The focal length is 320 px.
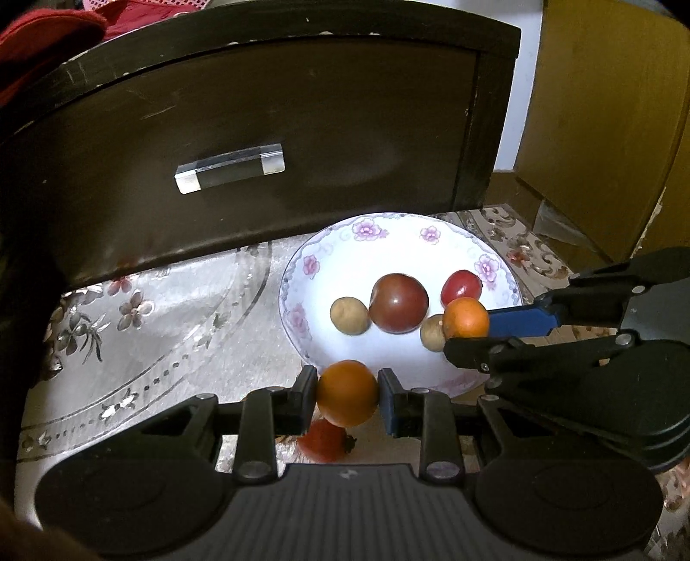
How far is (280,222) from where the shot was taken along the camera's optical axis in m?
0.300

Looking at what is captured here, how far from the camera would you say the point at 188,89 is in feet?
0.597

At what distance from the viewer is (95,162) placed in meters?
0.191

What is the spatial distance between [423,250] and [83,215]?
326mm

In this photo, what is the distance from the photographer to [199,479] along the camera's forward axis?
53 millimetres

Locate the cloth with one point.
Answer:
(173,311)

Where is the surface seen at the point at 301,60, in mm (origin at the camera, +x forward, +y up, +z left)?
(192, 182, 34)

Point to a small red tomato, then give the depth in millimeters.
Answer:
(324, 440), 171 millimeters

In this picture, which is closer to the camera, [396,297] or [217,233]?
[396,297]

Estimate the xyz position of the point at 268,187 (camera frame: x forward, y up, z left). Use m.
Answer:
(0.270, 0.100, 0.070)

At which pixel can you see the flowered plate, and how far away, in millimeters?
[380, 246], 290 millimeters

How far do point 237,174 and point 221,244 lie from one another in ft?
0.278

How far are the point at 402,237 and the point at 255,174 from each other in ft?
0.465

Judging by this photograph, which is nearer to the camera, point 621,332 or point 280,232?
point 621,332

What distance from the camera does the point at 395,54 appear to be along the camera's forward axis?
20.3 cm

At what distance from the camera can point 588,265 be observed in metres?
0.624

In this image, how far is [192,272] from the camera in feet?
0.929

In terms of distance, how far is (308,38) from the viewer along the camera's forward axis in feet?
0.589

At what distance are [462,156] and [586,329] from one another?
21.1cm

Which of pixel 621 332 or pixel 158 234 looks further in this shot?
pixel 158 234
